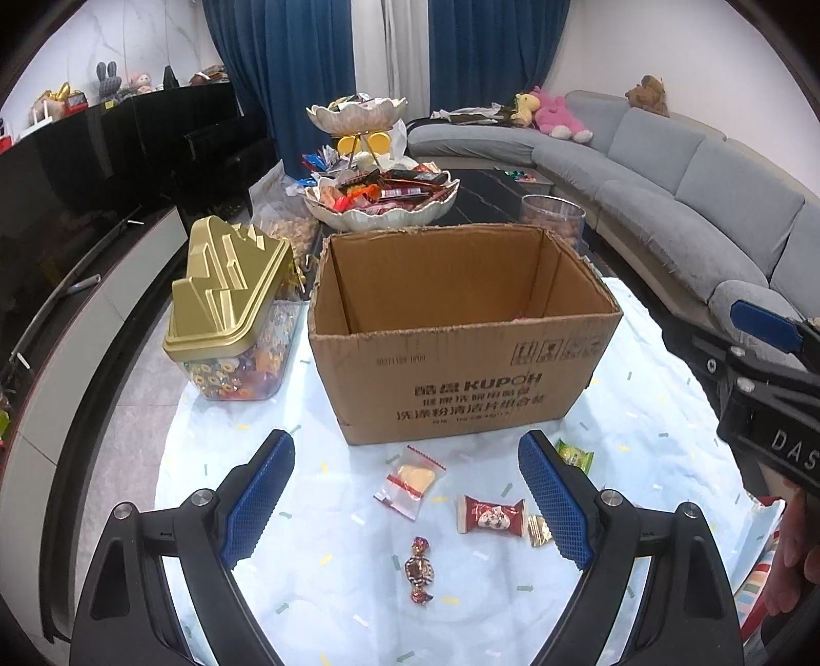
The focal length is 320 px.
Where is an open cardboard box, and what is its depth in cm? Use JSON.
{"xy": [462, 359], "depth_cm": 21.2}
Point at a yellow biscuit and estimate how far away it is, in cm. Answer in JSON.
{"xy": [410, 482], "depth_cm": 26.3}
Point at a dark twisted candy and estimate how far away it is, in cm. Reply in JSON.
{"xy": [419, 569], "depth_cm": 20.2}
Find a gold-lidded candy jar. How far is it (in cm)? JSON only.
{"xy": [231, 313], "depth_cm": 27.7}
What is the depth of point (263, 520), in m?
0.079
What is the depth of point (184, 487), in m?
0.259
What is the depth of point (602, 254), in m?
1.272
